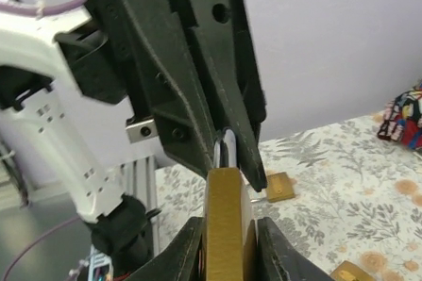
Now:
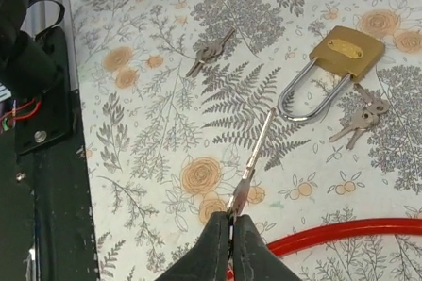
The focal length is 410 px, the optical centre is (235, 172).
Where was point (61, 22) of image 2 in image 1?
[150, 214]
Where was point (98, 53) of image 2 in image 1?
hidden
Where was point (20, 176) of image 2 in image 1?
out of view
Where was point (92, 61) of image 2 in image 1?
hidden
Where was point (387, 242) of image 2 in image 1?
out of view
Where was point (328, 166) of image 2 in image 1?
out of view
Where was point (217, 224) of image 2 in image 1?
on the gripper
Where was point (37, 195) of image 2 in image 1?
out of view
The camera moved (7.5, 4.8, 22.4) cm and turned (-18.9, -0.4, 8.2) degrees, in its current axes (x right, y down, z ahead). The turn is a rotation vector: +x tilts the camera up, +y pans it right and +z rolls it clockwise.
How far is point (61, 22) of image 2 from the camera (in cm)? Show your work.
Same point in image 1: (150, 214)
Lens distortion: small
Without the rotation = (150, 214) rotated by (18.9, 0.4, -8.2) degrees = (149, 89)
Parallax in x = 149 − 61 = 88 px
Pixels from centre = 149 − 235 = -86 px
Depth = (focal length × move right − pixels from centre × move ahead) / parallax = (410 × 7.5 − (-86) × 22.4) / 88 = (3075 − (-1926.4)) / 88 = 5001.4 / 88 = 56.8 cm
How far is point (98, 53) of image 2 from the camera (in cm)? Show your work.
Same point in image 1: hidden, so can't triangulate
Depth ≈ 51.7 cm
